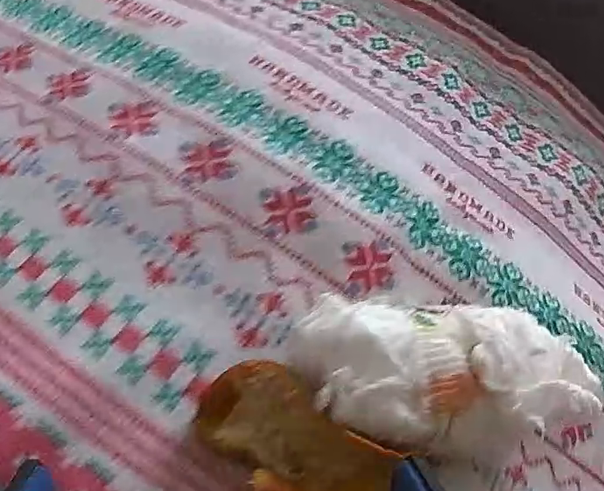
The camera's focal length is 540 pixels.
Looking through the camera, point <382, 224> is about 0.164 m away.
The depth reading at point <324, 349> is 0.117 m.
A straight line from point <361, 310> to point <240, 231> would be 0.047 m long.
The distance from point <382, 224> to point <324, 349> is 0.059 m.
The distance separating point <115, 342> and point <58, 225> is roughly 0.039 m.
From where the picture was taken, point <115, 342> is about 0.127 m away.
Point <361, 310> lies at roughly 0.122 m from the camera.
